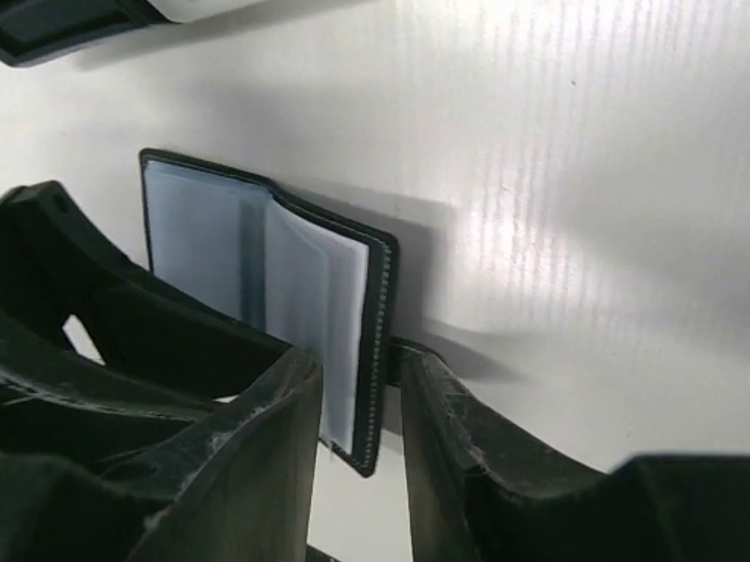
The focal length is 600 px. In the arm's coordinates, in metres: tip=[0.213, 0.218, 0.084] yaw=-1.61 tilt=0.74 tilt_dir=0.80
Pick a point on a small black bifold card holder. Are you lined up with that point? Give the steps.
Small black bifold card holder: at (301, 272)
Where the gripper would land, going straight down: (488, 269)
Error right in the image ≈ -0.075 m
Error up in the image ≈ -0.014 m
Image right, in the arm's axes = (cos(yaw), sin(yaw)) = (cos(-1.61), sin(-1.61)) = (-0.039, -0.999)
Image up, in the arm's axes = (-sin(yaw), cos(yaw)) = (0.999, -0.039)
Move = error right * image right + error up * image up = -0.075 * (-0.039, -0.999) + (-0.014) * (0.999, -0.039) = (-0.011, 0.075) m
New position = tip + move = (0.213, 0.218) + (-0.011, 0.075) = (0.202, 0.293) m
Length of the move = sqrt((-0.011)^2 + 0.075^2) = 0.076 m
Lined up (within 0.02 m)? 0.076 >= 0.02, so no
